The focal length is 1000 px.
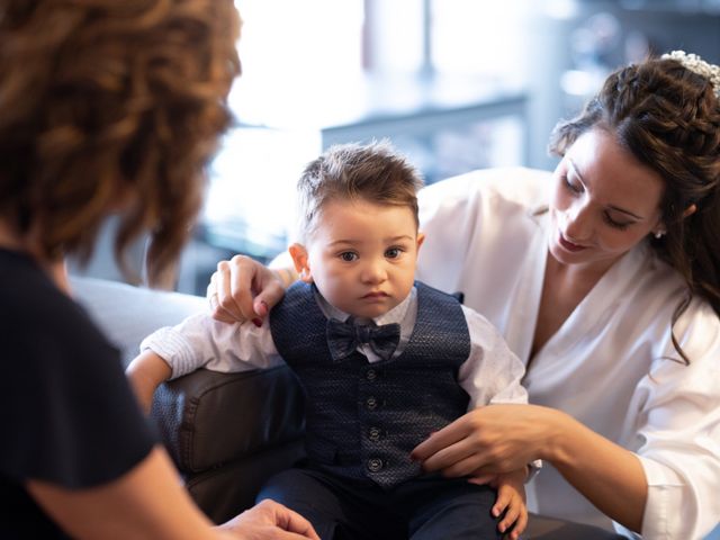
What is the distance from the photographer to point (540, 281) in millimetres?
1709

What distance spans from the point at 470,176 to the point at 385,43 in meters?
2.97

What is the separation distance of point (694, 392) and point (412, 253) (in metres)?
0.47

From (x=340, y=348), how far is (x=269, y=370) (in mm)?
182

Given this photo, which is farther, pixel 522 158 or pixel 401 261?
pixel 522 158

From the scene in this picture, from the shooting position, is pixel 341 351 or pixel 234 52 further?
pixel 341 351

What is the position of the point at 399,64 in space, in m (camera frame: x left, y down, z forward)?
(-0.19, -0.97, 4.75)

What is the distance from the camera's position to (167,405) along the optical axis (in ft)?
4.79

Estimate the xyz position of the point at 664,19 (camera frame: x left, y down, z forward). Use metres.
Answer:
(-1.36, -1.12, 4.48)

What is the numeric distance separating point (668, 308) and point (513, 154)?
2.74 metres

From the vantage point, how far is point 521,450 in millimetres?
1381

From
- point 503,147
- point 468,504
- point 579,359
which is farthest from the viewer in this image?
point 503,147

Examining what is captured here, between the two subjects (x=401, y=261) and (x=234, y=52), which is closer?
(x=234, y=52)

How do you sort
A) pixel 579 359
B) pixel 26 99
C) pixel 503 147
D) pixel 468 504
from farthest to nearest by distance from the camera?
pixel 503 147
pixel 579 359
pixel 468 504
pixel 26 99

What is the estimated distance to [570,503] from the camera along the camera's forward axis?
1.71m

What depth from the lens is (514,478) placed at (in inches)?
56.0

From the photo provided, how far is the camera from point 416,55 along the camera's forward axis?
4.75 m

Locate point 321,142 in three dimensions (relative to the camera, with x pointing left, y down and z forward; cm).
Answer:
(12, -39, 307)

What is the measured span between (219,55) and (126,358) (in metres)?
0.91

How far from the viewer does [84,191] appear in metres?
0.80

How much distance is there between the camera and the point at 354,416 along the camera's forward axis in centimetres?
143

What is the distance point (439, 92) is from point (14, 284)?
3.24 metres

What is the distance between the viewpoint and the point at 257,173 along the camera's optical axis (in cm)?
339
